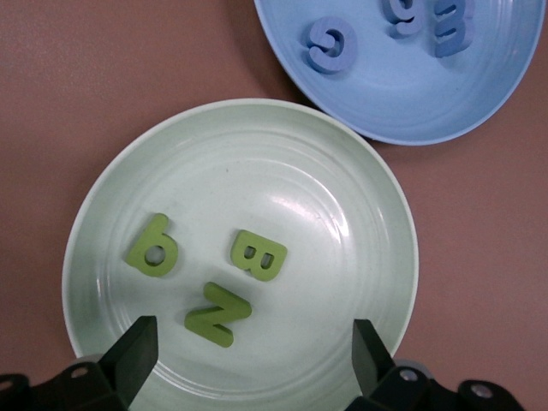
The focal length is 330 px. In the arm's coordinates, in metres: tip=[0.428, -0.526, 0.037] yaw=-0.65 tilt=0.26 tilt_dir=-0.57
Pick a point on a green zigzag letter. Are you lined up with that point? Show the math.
Green zigzag letter: pixel (204, 323)
Going straight down, the gripper lands at: (245, 311)
Offset right in the image ≈ -0.023 m
Offset up in the image ≈ -0.004 m
Image right, in the arm's axes = (cos(yaw), sin(yaw)) = (cos(-0.65), sin(-0.65)) = (0.796, -0.605)
Image up, in the arm's axes = (-sin(yaw), cos(yaw)) = (0.605, 0.796)
Move = offset right × image right + offset up × image up = -0.023 × (0.796, -0.605) + (-0.004) × (0.605, 0.796) = (-0.021, 0.011) m
Goal = tip + move = (0.428, -0.526) + (-0.021, 0.011) = (0.407, -0.515) m
Length of the move = √((-0.021)² + 0.011²) = 0.024 m
Lined up (within 0.02 m)? 0.024 ≥ 0.02, so no
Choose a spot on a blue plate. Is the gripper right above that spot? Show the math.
Blue plate: pixel (400, 94)
Going straight down, the gripper lands at: (245, 311)
Offset right in the image ≈ 0.108 m
Offset up in the image ≈ 0.132 m
Image right, in the arm's axes = (cos(yaw), sin(yaw)) = (cos(-0.65), sin(-0.65)) = (0.796, -0.605)
Image up, in the arm's axes = (-sin(yaw), cos(yaw)) = (0.605, 0.796)
Move = offset right × image right + offset up × image up = 0.108 × (0.796, -0.605) + 0.132 × (0.605, 0.796) = (0.166, 0.040) m
Goal = tip + move = (0.428, -0.526) + (0.166, 0.040) = (0.594, -0.486) m
Length of the move = √(0.166² + 0.040²) = 0.171 m
Lined up (within 0.02 m)? 0.171 ≥ 0.02, so no
